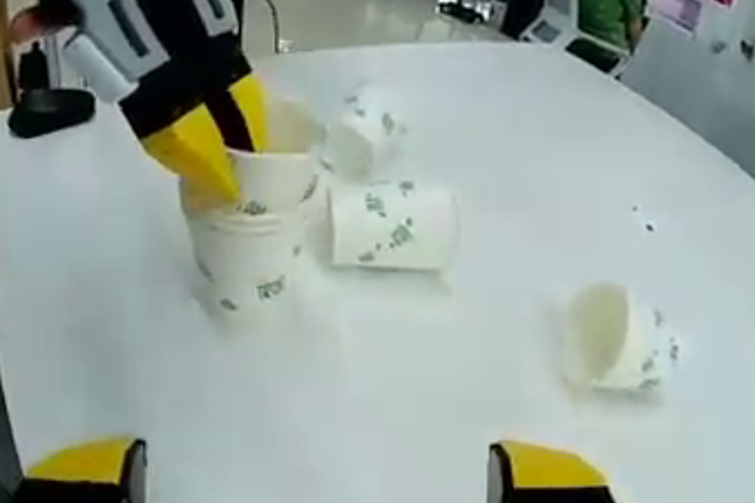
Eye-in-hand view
Would the dark computer mouse have to shift to the right or to the left to be centred horizontally in the shot?
right
Which direction, right or left, gets the white paper cup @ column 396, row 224 over to the dark computer mouse?
left
Would the white paper cup turn out too wide for fingers spreading to 10 cm? Answer yes or no.
no
To get the white paper cup to the dark computer mouse, which way does it have to go in the frame: down or up?
up
